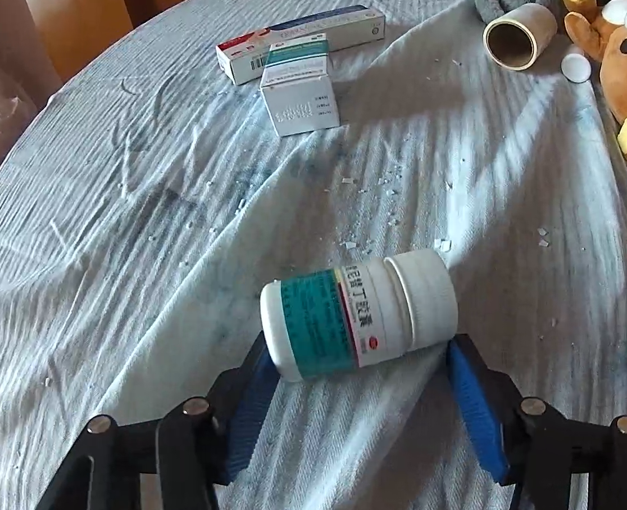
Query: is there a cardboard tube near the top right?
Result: Yes, there is.
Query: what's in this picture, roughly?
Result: A two-jaw gripper with blue pads is around a white bottle with a teal label, over a wrinkled light cloth with two small boxes, a cardboard tube and part of a plush toy farther back.
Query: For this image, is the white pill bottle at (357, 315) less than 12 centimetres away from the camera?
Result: yes
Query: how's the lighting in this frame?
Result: Soft daylight with some shadowed patches on the cloth, bright enough to see everything clearly.
